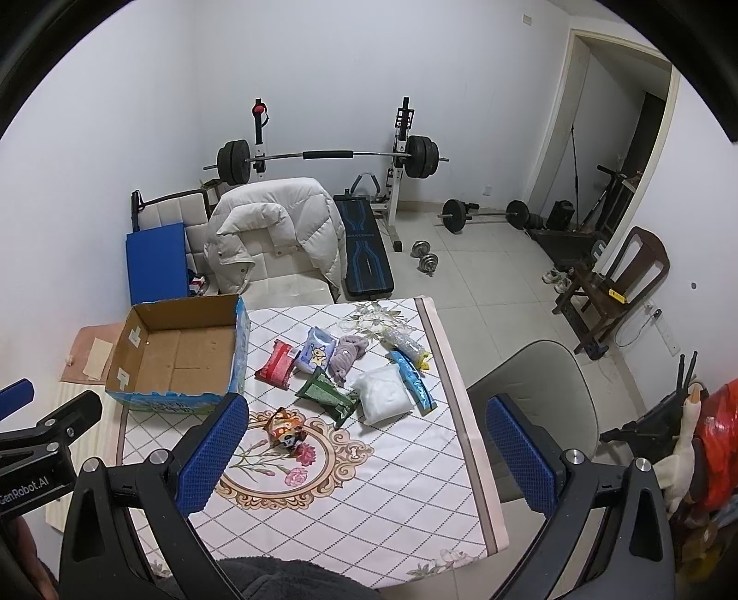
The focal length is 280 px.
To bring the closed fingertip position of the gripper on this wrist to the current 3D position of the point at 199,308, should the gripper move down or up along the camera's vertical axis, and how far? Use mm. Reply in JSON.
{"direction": "up", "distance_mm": 48}

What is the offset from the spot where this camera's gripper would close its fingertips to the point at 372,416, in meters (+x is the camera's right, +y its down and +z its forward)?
(0.012, 0.160, 0.390)

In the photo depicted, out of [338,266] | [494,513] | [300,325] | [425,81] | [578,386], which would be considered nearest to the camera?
[494,513]

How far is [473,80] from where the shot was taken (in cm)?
152.9

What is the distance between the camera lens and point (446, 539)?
0.395 meters

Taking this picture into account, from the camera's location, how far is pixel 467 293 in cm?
183.9

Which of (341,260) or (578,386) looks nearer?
(578,386)

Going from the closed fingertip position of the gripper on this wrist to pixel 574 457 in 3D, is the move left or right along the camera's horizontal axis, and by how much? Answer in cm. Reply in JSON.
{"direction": "right", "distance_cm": 6.6}

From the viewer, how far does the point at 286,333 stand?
2.221 feet

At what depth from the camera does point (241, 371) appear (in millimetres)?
546

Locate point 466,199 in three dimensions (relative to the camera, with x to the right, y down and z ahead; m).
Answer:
(0.960, -1.091, 2.446)

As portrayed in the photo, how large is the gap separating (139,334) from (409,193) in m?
2.292

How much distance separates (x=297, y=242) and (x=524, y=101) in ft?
7.578

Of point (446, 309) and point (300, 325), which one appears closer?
point (300, 325)

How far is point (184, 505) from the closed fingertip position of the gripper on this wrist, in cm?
9.3

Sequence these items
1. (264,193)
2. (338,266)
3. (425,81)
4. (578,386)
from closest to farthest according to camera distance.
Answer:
(578,386) → (264,193) → (338,266) → (425,81)

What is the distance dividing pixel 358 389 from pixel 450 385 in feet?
0.717

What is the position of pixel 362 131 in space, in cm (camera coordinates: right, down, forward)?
(-2.4, -136.0, 182.2)

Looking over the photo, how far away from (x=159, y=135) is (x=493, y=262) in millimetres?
2455

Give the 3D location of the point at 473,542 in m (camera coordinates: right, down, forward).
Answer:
(0.207, 0.440, 0.385)

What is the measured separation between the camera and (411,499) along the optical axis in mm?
452

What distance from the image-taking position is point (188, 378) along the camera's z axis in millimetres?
562

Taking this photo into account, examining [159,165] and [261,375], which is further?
[159,165]

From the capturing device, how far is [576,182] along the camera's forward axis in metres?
2.229

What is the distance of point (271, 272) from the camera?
1186 millimetres

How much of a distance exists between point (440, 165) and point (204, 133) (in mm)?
1925

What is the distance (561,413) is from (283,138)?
2.214 meters
